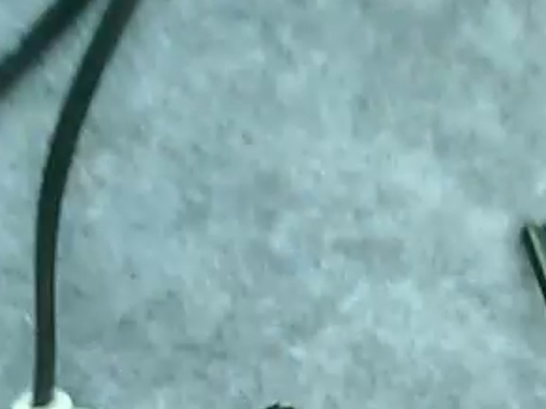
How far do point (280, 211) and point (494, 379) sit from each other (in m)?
0.055

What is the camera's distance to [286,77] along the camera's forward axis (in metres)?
0.150

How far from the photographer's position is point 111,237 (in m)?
0.163

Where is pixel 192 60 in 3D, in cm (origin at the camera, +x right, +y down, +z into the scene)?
(-1.4, -2.5, 15.1)

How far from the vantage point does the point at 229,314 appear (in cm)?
16.6

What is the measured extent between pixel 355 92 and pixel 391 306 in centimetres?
4.2

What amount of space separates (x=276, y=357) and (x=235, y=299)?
1.5 centimetres

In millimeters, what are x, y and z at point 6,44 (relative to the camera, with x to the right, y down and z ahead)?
(-45, -27, 153)

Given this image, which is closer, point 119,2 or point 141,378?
point 119,2

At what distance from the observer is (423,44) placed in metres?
0.146

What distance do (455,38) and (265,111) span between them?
0.115ft

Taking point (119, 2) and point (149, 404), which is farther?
point (149, 404)

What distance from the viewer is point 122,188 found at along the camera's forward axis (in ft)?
0.524

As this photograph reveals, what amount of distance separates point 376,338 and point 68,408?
0.065 m

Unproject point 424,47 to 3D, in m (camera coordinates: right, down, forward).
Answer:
(0.026, -0.027, 0.146)

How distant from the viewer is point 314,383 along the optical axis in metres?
0.169

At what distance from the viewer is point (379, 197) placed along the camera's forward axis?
0.507ft

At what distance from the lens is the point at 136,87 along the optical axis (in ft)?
0.503

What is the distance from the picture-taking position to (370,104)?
0.491 feet

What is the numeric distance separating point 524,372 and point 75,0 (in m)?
0.107
